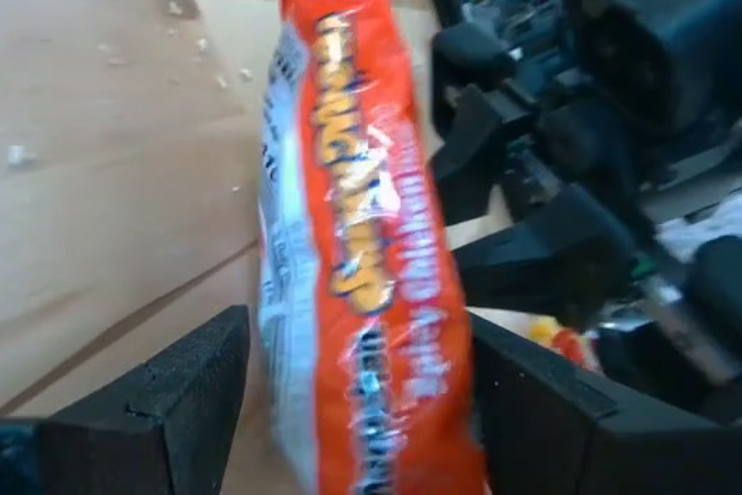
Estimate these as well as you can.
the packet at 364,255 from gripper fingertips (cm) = 3
